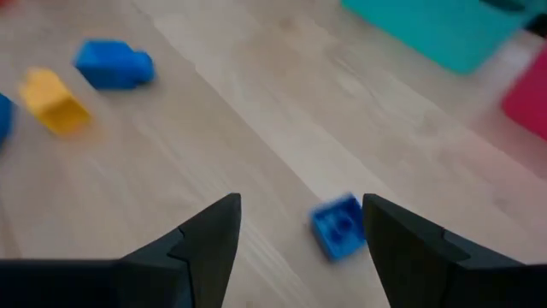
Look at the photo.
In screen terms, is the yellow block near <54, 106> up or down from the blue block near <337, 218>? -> up
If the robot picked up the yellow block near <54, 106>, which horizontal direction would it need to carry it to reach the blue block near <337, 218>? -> right
